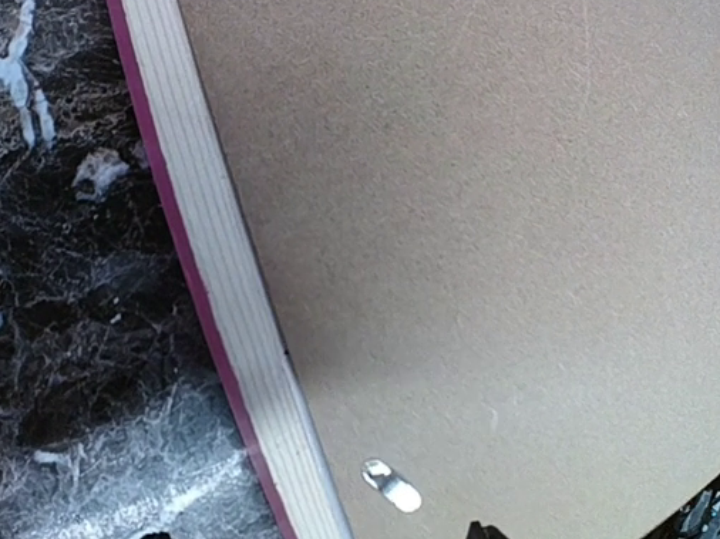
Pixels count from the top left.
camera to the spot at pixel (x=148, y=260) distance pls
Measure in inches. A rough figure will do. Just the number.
5

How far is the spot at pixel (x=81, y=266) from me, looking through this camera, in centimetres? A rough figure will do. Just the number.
12

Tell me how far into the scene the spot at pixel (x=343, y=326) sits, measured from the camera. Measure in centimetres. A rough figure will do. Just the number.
16

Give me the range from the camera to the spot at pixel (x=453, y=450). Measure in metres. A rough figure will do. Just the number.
0.18

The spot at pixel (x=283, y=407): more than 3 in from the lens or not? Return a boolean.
True

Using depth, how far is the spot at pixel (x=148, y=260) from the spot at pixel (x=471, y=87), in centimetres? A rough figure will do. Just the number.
13

